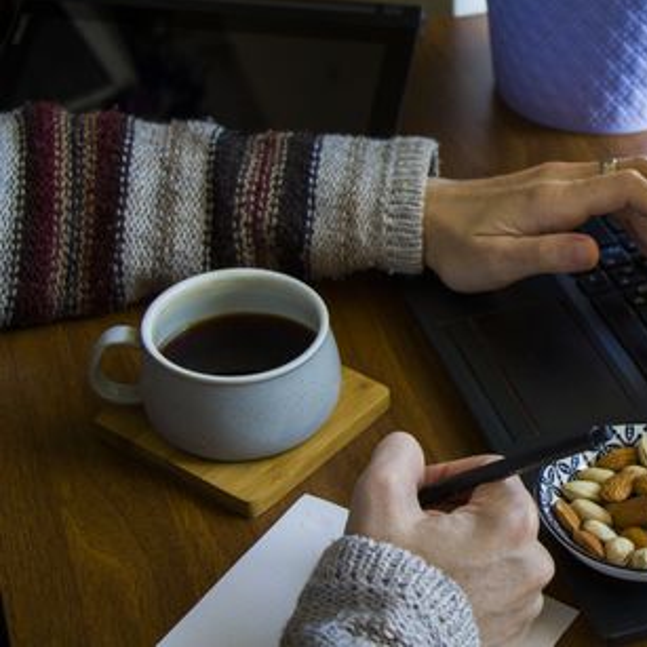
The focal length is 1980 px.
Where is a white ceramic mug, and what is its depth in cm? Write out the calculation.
Pixel: (228, 397)
Edge pixels: (89, 365), (340, 371)
Size in pixels = sqrt((340 - 89)^2 + (371 - 365)^2) = 251 px
Actual size ≈ 11.8 cm
Depth = focal length * actual size / size in pixels = 1980 * 11.8 / 251 = 93.1 cm
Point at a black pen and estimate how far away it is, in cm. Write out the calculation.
Pixel: (511, 466)
Edge pixels: (420, 498), (610, 433)
Size in pixels = sqrt((610 - 420)^2 + (498 - 433)^2) = 201 px
Actual size ≈ 9.0 cm
Depth = focal length * actual size / size in pixels = 1980 * 9.0 / 201 = 88.7 cm
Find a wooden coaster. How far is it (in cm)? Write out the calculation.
Pixel: (253, 473)
Edge pixels: (108, 441), (386, 409)
Size in pixels = sqrt((386 - 108)^2 + (441 - 409)^2) = 280 px
Actual size ≈ 13.4 cm
Depth = focal length * actual size / size in pixels = 1980 * 13.4 / 280 = 94.8 cm
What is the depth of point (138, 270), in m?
1.031
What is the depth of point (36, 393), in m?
0.990
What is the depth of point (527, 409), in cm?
98.0
